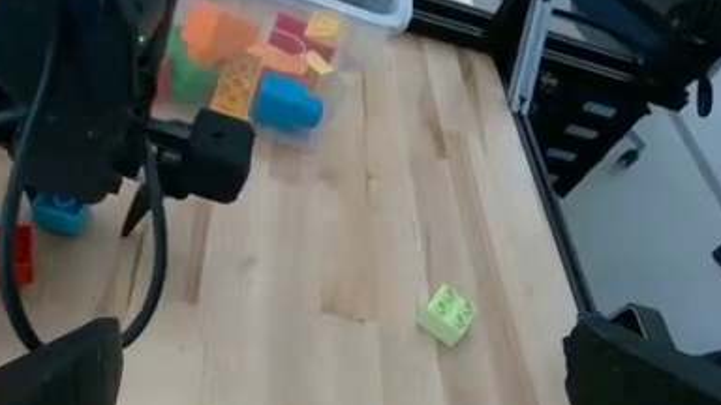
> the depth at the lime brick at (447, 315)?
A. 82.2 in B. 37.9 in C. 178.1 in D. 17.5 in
D. 17.5 in
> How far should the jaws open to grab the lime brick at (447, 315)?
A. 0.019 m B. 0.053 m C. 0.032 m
C. 0.032 m
